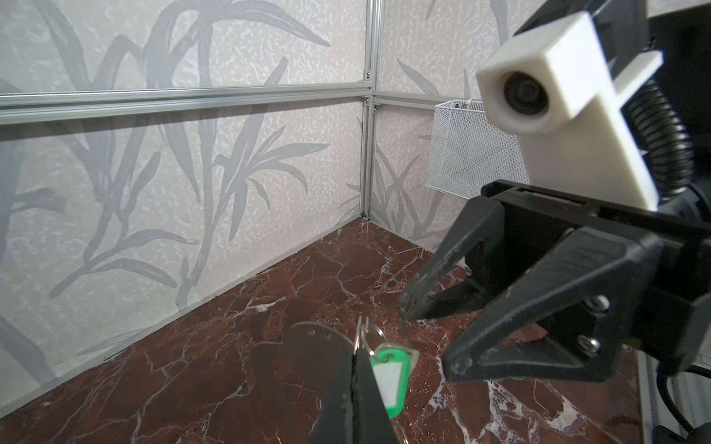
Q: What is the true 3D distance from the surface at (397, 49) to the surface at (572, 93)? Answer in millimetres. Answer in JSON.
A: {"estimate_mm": 703}
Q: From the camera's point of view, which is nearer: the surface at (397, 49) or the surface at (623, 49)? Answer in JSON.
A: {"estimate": "surface at (623, 49)"}
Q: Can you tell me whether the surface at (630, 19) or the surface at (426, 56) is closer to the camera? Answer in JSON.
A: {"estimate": "surface at (630, 19)"}
